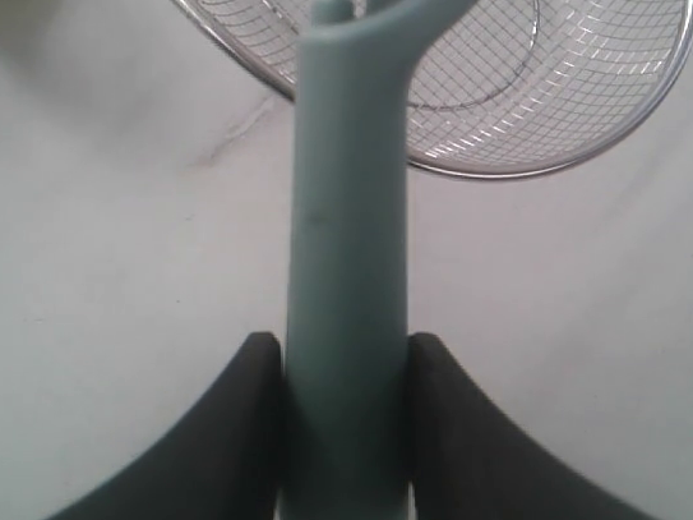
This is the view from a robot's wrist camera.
- viewer distance to point (262, 175) (inches): 11.7
- straight-line distance point (262, 175) to point (409, 427) (inches): 8.1
- point (642, 7) vs point (409, 427) farther: point (642, 7)
